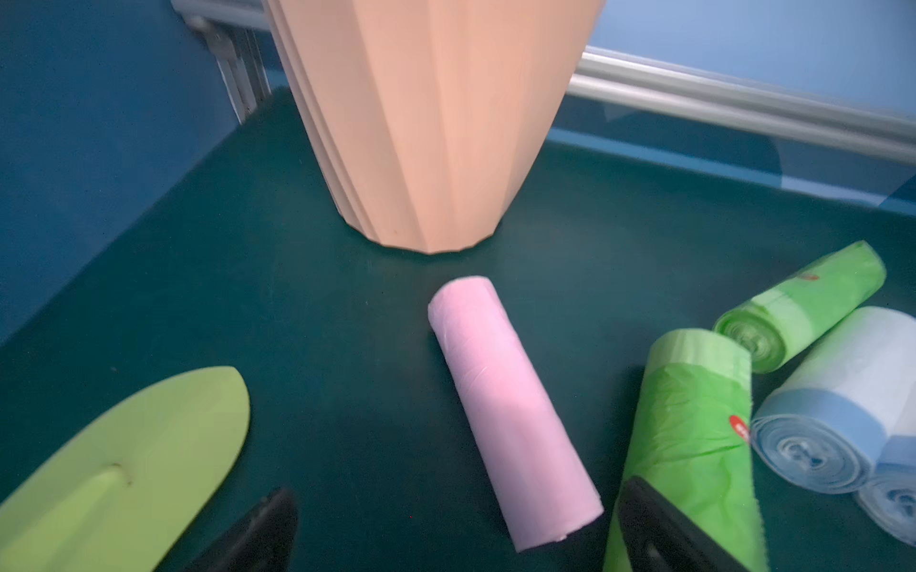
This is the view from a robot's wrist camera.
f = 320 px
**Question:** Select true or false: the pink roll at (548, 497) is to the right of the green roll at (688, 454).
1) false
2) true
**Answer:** 1

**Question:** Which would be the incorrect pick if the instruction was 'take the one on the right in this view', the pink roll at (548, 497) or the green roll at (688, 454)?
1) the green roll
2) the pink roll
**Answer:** 2

